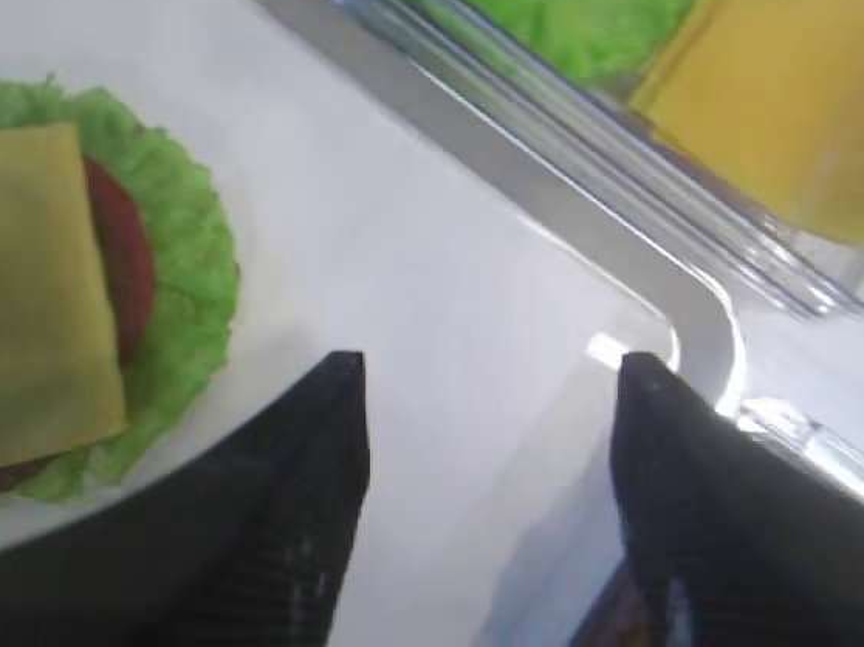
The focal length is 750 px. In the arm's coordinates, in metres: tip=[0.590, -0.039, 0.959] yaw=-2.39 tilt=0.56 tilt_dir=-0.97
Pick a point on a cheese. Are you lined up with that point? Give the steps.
Cheese: pixel (61, 392)
Spot straight below the gripper: (453, 395)
Error right in the picture: about -0.100 m
Error up in the picture: about 0.002 m
Picture right, in the arm's axes = (cos(yaw), sin(yaw)) = (cos(-2.39), sin(-2.39)) = (-0.731, -0.683)
Picture up, in the arm's axes = (-sin(yaw), cos(yaw)) = (0.683, -0.731)
Move = error right * picture right + error up * picture up = -0.100 * (-0.731, -0.683) + 0.002 * (0.683, -0.731) = (0.074, 0.067) m
Target = tip + move = (0.590, -0.039) + (0.074, 0.067) = (0.664, 0.028) m
Length of the move = sqrt(0.074^2 + 0.067^2) = 0.100 m
Lined up (within 0.02 m)? 0.100 >= 0.02, so no
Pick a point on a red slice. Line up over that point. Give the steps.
Red slice: pixel (126, 251)
Spot straight below the gripper: (453, 395)
Error right in the picture: about -0.090 m
Error up in the picture: about 0.039 m
Picture right, in the arm's axes = (cos(yaw), sin(yaw)) = (cos(-2.39), sin(-2.39)) = (-0.731, -0.683)
Picture up, in the arm's axes = (-sin(yaw), cos(yaw)) = (0.683, -0.731)
Move = error right * picture right + error up * picture up = -0.090 * (-0.731, -0.683) + 0.039 * (0.683, -0.731) = (0.092, 0.033) m
Target = tip + move = (0.590, -0.039) + (0.092, 0.033) = (0.682, -0.006) m
Length of the move = sqrt(0.092^2 + 0.033^2) = 0.098 m
Lined up to begin with (within 0.02 m)? 0.098 >= 0.02, so no
